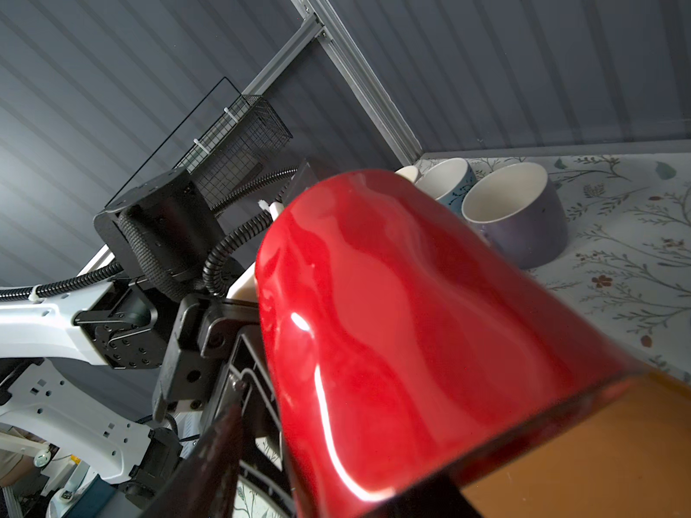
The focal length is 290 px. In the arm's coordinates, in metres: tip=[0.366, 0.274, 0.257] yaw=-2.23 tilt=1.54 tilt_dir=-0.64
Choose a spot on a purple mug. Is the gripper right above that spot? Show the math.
Purple mug: at (525, 225)
Spot straight below the gripper: (307, 418)
Error right in the image ≈ 0.154 m
Error up in the image ≈ 0.216 m
Image right, in the arm's axes = (cos(yaw), sin(yaw)) = (cos(-2.23), sin(-2.23)) = (-0.612, -0.790)
Image up, in the arm's axes = (-sin(yaw), cos(yaw)) = (0.790, -0.612)
Move = error right × image right + error up × image up = 0.154 × (-0.612, -0.790) + 0.216 × (0.790, -0.612) = (0.076, -0.254) m
Target = tip + move = (0.366, 0.274) + (0.076, -0.254) = (0.442, 0.020) m
Length of the move = √(0.076² + (-0.254)²) = 0.265 m
Lined up (within 0.02 m)? 0.265 ≥ 0.02, so no
